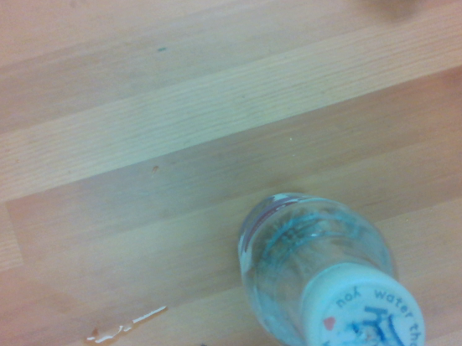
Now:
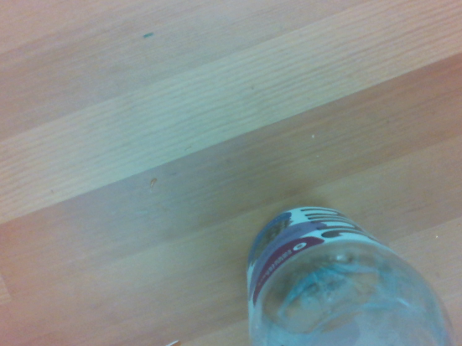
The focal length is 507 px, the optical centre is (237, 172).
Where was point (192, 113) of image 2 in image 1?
[192, 114]
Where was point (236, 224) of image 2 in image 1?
[223, 209]
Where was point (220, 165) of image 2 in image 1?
[213, 158]
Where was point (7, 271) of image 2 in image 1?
[24, 237]
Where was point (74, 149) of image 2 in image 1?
[91, 137]
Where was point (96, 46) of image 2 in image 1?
[118, 55]
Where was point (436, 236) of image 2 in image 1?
[390, 229]
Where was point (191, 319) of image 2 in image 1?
[179, 289]
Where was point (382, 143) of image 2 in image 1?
[347, 149]
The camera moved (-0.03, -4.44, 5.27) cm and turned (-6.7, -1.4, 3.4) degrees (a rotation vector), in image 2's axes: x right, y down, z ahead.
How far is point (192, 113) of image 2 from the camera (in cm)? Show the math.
Same point in image 1: (192, 114)
Lens distortion: small
Corrected for the turn = (192, 114) rotated by (6.7, 1.4, -3.4) degrees = (198, 56)
Parallax in y = 56 - 113 = -57 px
Pixels from centre = 56 - 172 = -116 px
Depth = (focal length × move down - pixels from centre × move ahead) / parallax = (507 × (-4.44) - (-116) × 5.27) / (-57) = (-2251.08 - (-611.32)) / (-57) = -1639.76 / (-57) = 28.8 cm
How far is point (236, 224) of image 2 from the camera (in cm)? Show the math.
Same point in image 1: (223, 209)
Lens distortion: small
Corrected for the turn = (223, 209) rotated by (6.7, 1.4, -3.4) degrees = (236, 150)
Parallax in y = 150 - 224 = -74 px
Pixels from centre = 150 - 172 = -22 px
Depth = (focal length × move down - pixels from centre × move ahead) / parallax = (507 × (-4.44) - (-22) × 5.27) / (-74) = (-2251.08 - (-115.94)) / (-74) = -2135.14 / (-74) = 28.9 cm
